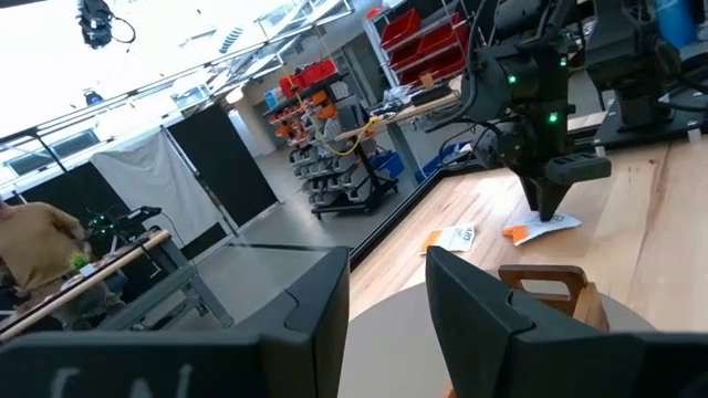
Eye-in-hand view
Q: Camera distance of the surface at <160, 234>? Tell me briefly.
A: About 2.40 metres.
Q: how far apart the surface at <124, 41> and the surface at <533, 370>
Tell me briefly.
A: Around 4.97 metres, point to point.
Q: hey which is further back, the surface at <560, 17> or the surface at <143, 276>
Tell me briefly.
A: Farther: the surface at <143, 276>
Q: Estimate depth: the surface at <143, 323>. Tell me briefly.
A: 2.66 metres or so.
Q: The surface at <124, 41> or the surface at <533, 370>, farther from camera? Answer in a sentence.
A: I think the surface at <124, 41>.
